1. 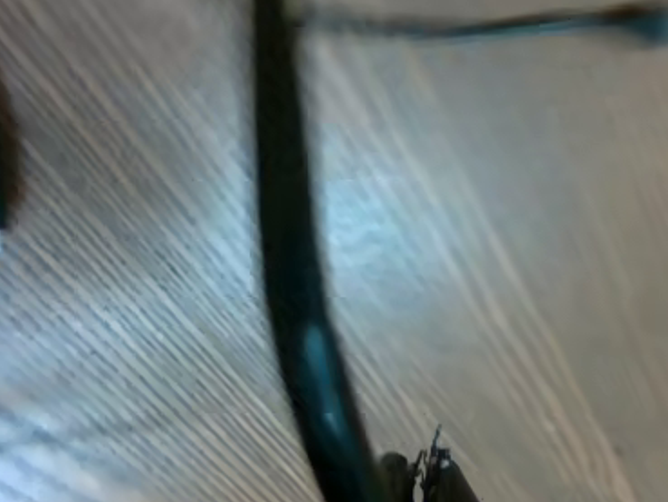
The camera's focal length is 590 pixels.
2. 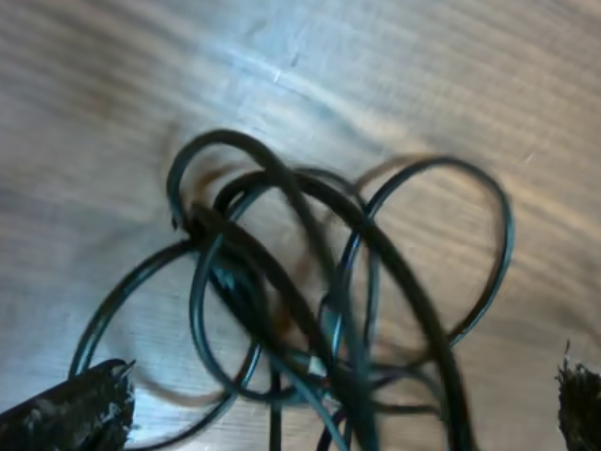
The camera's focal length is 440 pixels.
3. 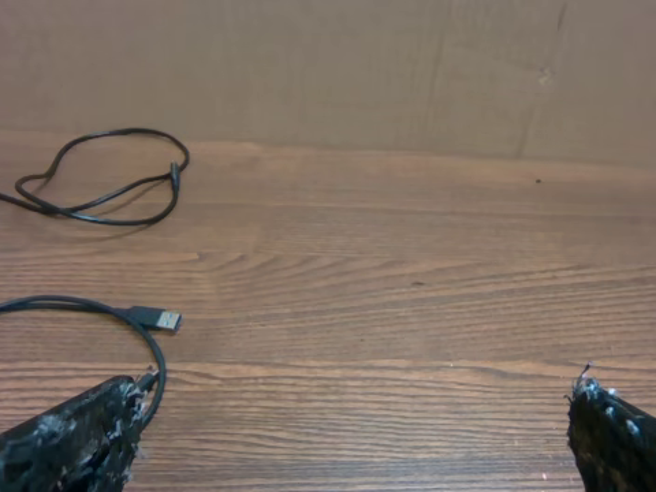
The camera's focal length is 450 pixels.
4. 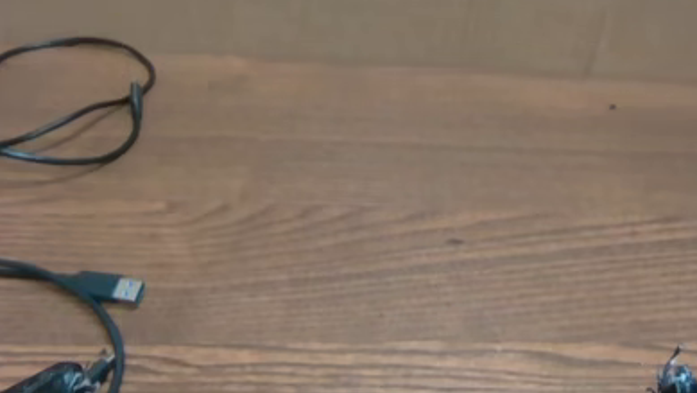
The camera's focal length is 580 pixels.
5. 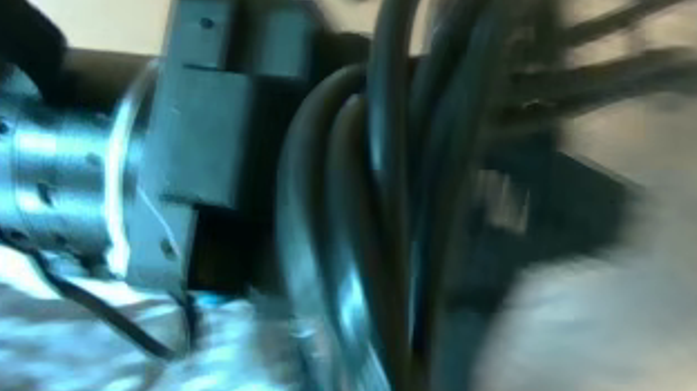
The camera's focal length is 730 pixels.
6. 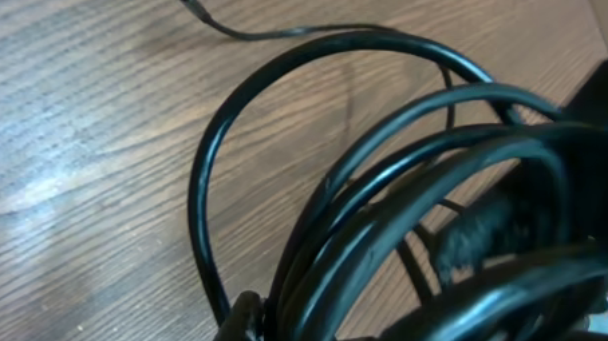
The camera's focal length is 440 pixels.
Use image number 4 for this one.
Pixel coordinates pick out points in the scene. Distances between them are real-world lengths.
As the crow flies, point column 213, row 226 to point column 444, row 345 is 167 millimetres.
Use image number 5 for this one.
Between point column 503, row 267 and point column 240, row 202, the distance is 61 millimetres.
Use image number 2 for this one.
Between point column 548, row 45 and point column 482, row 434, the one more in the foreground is point column 548, row 45.
